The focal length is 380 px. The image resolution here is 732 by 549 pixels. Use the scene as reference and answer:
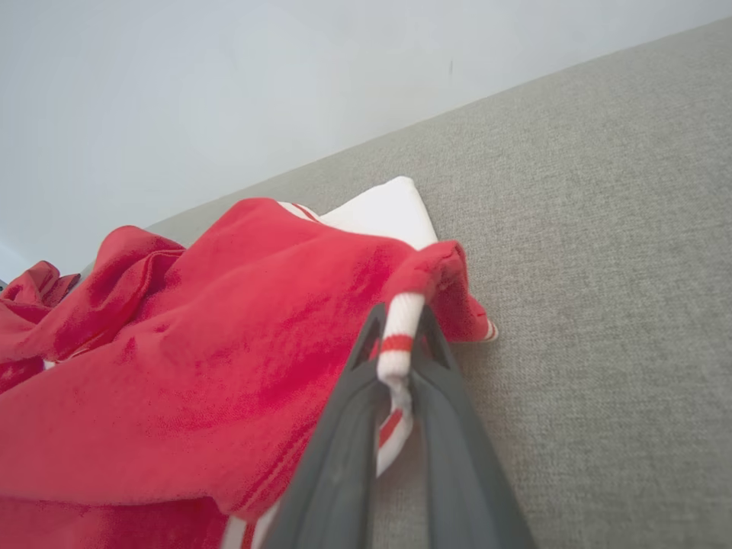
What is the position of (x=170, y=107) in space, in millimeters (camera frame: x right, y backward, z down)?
(-293, -621, -252)

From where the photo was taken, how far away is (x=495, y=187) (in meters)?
0.201

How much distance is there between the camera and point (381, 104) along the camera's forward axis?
531 mm

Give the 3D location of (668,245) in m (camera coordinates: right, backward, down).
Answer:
(0.111, -0.125, -0.012)

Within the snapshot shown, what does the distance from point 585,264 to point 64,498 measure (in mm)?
215

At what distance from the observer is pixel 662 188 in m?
0.144

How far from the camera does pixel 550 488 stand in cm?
9.7

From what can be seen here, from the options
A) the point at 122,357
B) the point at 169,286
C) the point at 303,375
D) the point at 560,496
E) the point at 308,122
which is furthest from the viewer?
the point at 308,122

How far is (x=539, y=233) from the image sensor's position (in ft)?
0.526

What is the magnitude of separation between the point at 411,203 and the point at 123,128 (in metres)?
0.648

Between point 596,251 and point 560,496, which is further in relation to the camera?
point 596,251

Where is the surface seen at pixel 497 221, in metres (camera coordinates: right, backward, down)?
(0.064, -0.179, -0.026)

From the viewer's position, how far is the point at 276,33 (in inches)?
20.20

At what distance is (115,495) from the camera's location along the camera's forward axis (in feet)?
0.441

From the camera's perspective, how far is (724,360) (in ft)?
0.305

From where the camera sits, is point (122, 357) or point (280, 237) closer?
point (122, 357)

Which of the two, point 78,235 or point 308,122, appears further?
point 78,235

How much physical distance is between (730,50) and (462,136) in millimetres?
168

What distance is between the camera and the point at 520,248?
160mm

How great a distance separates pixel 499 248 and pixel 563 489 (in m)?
0.102

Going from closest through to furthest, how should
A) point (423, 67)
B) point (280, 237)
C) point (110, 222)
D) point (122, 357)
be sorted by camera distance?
point (122, 357) → point (280, 237) → point (423, 67) → point (110, 222)

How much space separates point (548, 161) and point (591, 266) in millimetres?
84

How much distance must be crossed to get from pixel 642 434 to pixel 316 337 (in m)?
0.106
